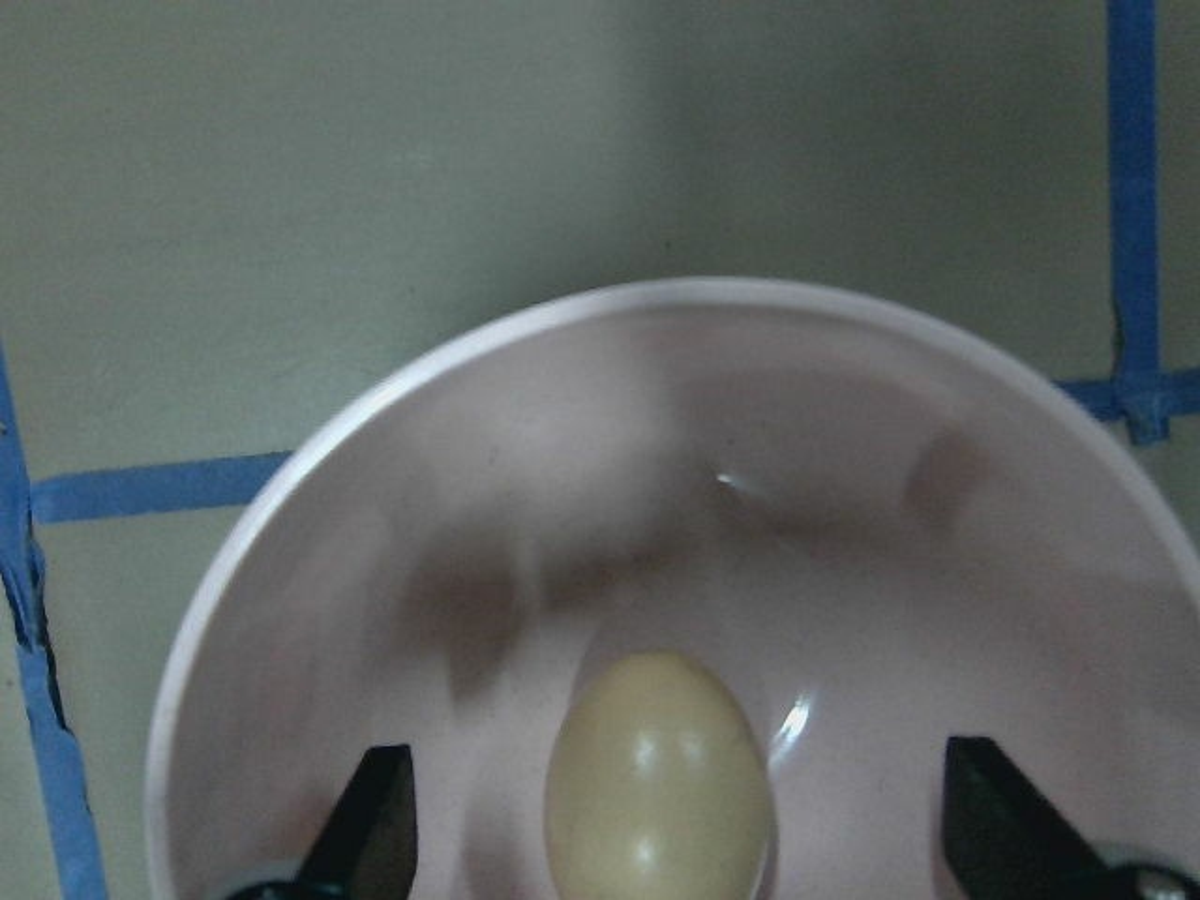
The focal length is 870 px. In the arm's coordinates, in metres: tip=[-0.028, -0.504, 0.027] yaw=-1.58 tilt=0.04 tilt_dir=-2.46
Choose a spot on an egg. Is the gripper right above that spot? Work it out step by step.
Egg: at (660, 807)
Going straight down, the gripper lands at: (672, 764)
Error right in the image ≈ -0.003 m
Error up in the image ≈ -0.004 m
Image right, in the arm's axes = (cos(yaw), sin(yaw)) = (cos(-1.58), sin(-1.58)) = (-0.009, -1.000)
Image up, in the arm's axes = (-sin(yaw), cos(yaw)) = (1.000, -0.009)
Move = error right · image right + error up · image up = -0.003 · (-0.009, -1.000) + (-0.004) · (1.000, -0.009) = (-0.004, 0.003) m
New position = tip + move = (-0.028, -0.504) + (-0.004, 0.003) = (-0.032, -0.501) m
Length of the move = √((-0.004)² + 0.003²) = 0.005 m
Lined up (within 0.02 m)? 0.005 < 0.02, so yes
